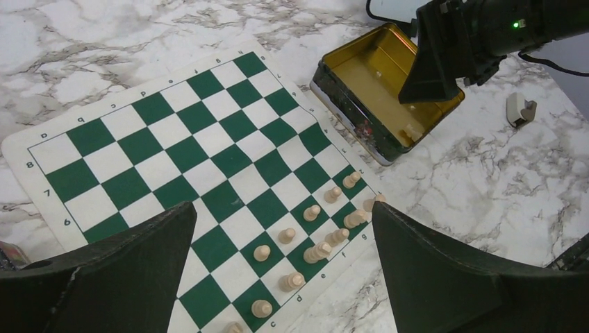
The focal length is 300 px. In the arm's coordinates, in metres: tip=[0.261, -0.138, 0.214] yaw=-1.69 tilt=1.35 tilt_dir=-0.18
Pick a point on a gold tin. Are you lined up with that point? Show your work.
Gold tin: pixel (362, 71)
Spot straight below the gripper: (243, 269)
Error right in the picture: about 0.167 m
Error up in the picture: about 0.310 m
Picture right, in the arm's axes = (cos(yaw), sin(yaw)) = (cos(-1.69), sin(-1.69)) = (-0.119, -0.993)
Picture up, in the arm's axes = (-sin(yaw), cos(yaw)) = (0.993, -0.119)
Move = error right * picture right + error up * picture up = 0.167 * (-0.119, -0.993) + 0.310 * (0.993, -0.119) = (0.288, -0.203) m
Target = tip + move = (0.261, -0.138) + (0.288, -0.203) = (0.549, -0.341) m
Length of the move = sqrt(0.288^2 + (-0.203)^2) = 0.352 m
Lined up (within 0.02 m)? 0.352 >= 0.02, so no
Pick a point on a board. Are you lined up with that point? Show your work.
Board: pixel (213, 138)
Spot straight below the gripper: (243, 269)
Error right in the picture: about -0.048 m
Error up in the picture: about 0.153 m
Picture right, in the arm's axes = (cos(yaw), sin(yaw)) = (cos(-1.69), sin(-1.69)) = (-0.119, -0.993)
Picture up, in the arm's axes = (-sin(yaw), cos(yaw)) = (0.993, -0.119)
Move = error right * picture right + error up * picture up = -0.048 * (-0.119, -0.993) + 0.153 * (0.993, -0.119) = (0.158, 0.029) m
Target = tip + move = (0.261, -0.138) + (0.158, 0.029) = (0.419, -0.109) m
Length of the move = sqrt(0.158^2 + 0.029^2) = 0.161 m
Lined up (within 0.02 m)? 0.161 >= 0.02, so no
